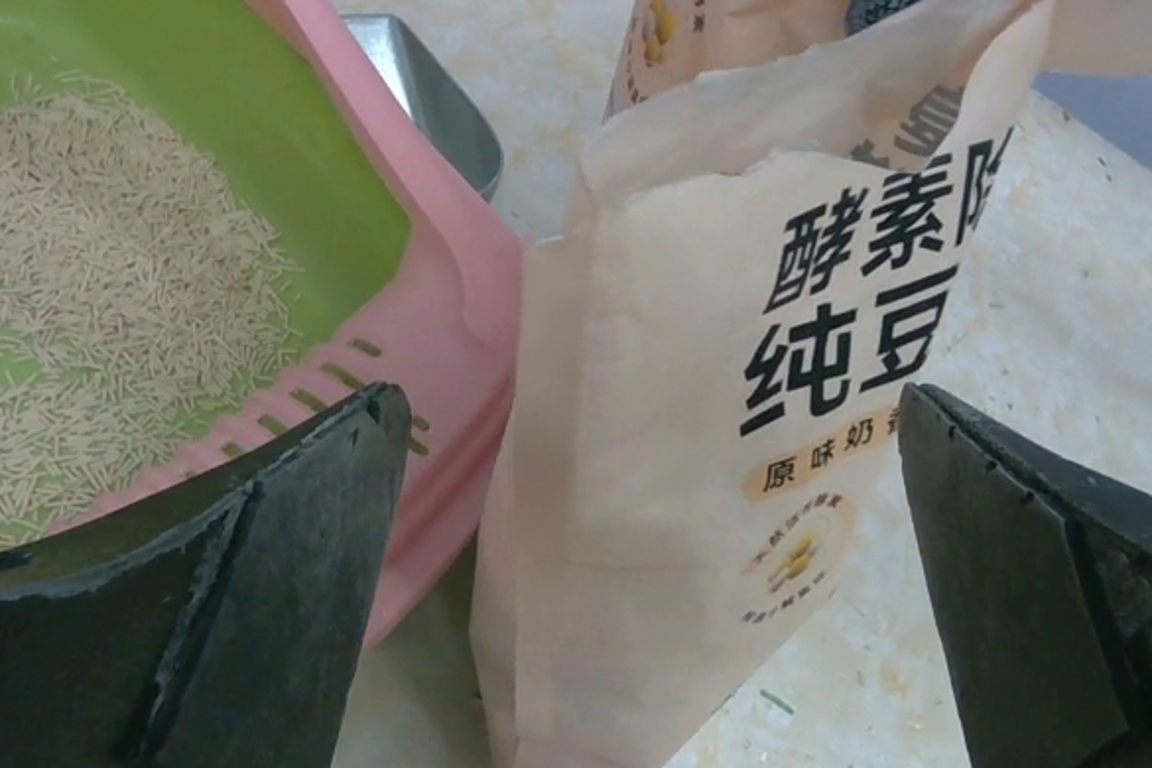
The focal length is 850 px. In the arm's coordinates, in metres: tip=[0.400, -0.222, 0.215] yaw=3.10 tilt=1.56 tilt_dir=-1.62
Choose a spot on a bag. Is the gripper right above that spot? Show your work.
Bag: at (729, 414)
Spot straight below the gripper: (650, 406)
Offset right in the picture ≈ 0.017 m
Offset up in the picture ≈ 0.005 m
Picture right, in the arm's axes = (cos(yaw), sin(yaw)) = (cos(3.10), sin(3.10)) = (-0.999, 0.042)
Picture up, in the arm's axes = (-sin(yaw), cos(yaw)) = (-0.042, -0.999)
Move = offset right × picture right + offset up × picture up = 0.017 × (-0.999, 0.042) + 0.005 × (-0.042, -0.999) = (-0.017, -0.004) m
Goal = tip + move = (0.400, -0.222) + (-0.017, -0.004) = (0.383, -0.226) m
Distance to move = √((-0.017)² + (-0.004)²) = 0.017 m
Lined up (within 0.02 m)? 0.017 < 0.02, so yes
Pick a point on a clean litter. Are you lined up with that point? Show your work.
Clean litter: at (99, 256)
Spot straight below the gripper: (650, 406)
Offset right in the picture ≈ -0.177 m
Offset up in the picture ≈ 0.141 m
Picture right, in the arm's axes = (cos(yaw), sin(yaw)) = (cos(3.10), sin(3.10)) = (-0.999, 0.042)
Picture up, in the arm's axes = (-sin(yaw), cos(yaw)) = (-0.042, -0.999)
Move = offset right × picture right + offset up × picture up = -0.177 × (-0.999, 0.042) + 0.141 × (-0.042, -0.999) = (0.171, -0.148) m
Goal = tip + move = (0.400, -0.222) + (0.171, -0.148) = (0.571, -0.370) m
Distance to move = √(0.171² + (-0.148)²) = 0.226 m
Lined up (within 0.02 m)? 0.226 ≥ 0.02, so no
